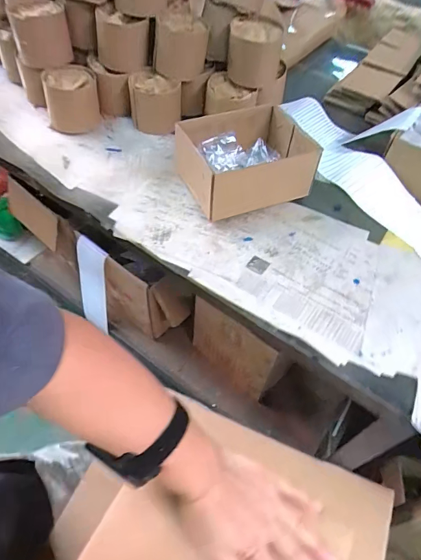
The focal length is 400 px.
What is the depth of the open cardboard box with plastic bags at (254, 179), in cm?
65.5
